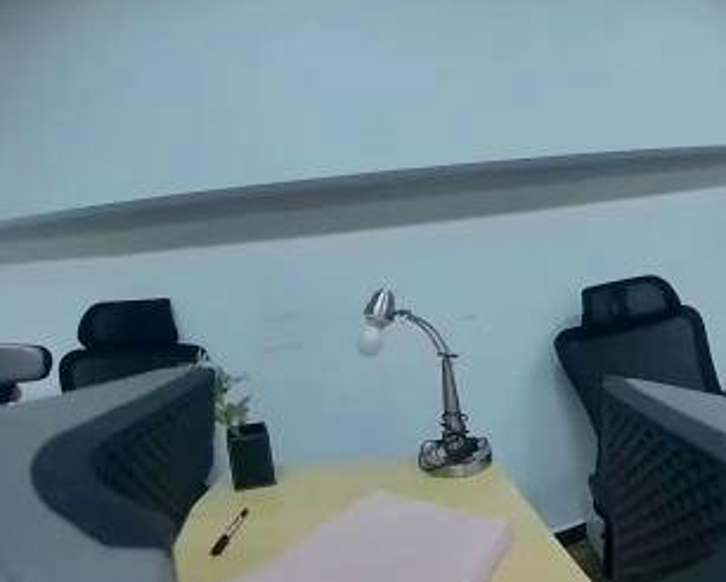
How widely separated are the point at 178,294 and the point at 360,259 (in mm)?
643

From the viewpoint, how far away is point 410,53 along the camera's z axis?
1.041 m

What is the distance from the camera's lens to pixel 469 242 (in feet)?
3.875

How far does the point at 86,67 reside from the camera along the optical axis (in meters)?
1.072

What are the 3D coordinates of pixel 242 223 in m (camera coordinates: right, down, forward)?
(-0.418, -0.221, 1.195)

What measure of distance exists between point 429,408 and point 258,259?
2.463 ft

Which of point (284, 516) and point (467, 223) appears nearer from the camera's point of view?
point (284, 516)

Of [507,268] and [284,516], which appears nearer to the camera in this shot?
[284,516]

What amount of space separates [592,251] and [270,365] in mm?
1207

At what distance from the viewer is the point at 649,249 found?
116.5cm

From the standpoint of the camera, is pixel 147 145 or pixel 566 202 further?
pixel 566 202

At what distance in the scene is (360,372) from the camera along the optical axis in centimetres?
119.2

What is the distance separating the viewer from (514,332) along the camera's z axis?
118.2cm

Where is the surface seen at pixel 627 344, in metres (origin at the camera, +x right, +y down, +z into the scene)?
(0.830, 0.206, 0.986)

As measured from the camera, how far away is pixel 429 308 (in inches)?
46.68

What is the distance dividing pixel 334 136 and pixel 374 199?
259mm

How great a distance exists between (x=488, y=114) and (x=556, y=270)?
0.606 m

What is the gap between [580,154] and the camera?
1030 millimetres

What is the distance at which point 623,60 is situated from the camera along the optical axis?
1018 mm

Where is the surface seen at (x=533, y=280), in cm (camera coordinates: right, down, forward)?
(59.3, -2.1, 117.8)

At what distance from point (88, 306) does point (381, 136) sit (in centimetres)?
123.5
